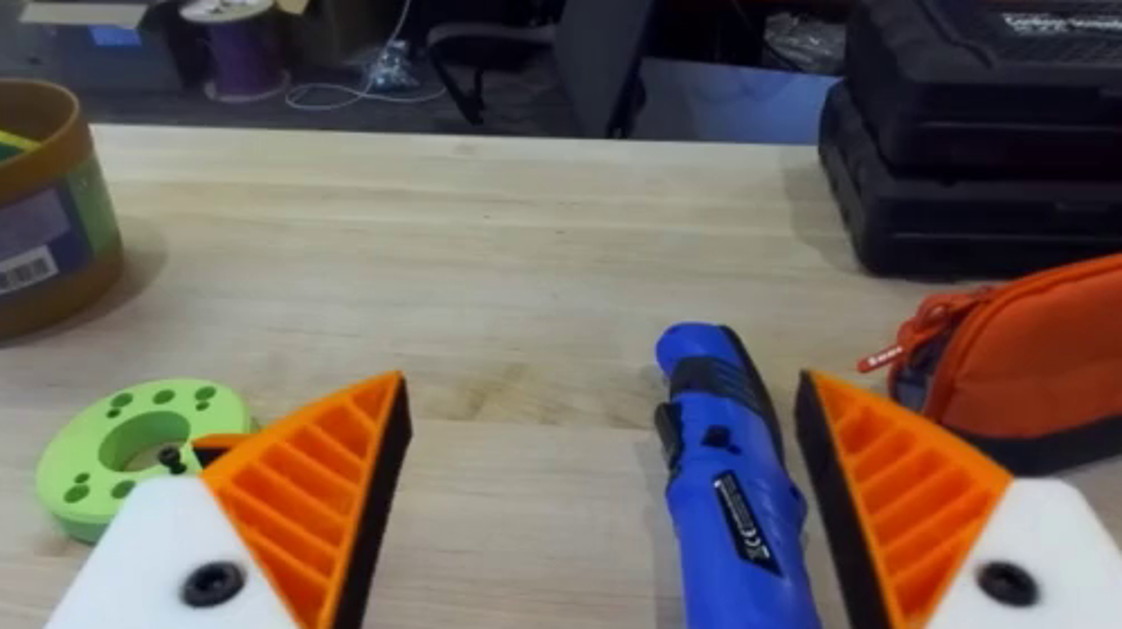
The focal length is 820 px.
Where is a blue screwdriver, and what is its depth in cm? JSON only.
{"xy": [734, 499], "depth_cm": 31.3}
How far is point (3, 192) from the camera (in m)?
0.40
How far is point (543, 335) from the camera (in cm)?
45.4
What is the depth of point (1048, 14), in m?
0.48
